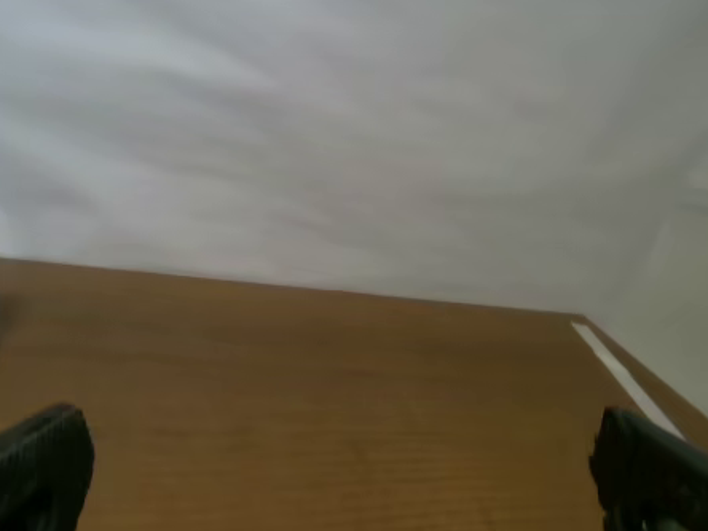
how much deeper in the frame is point x=550, y=416 than point x=74, y=385
0.112 metres
What's the camera depth reading for point x=193, y=501?
0.326 metres
Measure point x=74, y=385 to point x=613, y=26, straight line.
0.667 metres
Estimate the extra distance from the camera to point x=566, y=407 compared with point x=153, y=365.
0.089 metres
Tell me which of point x=613, y=26 and point x=555, y=509 sits nearer to the lens.
point x=555, y=509
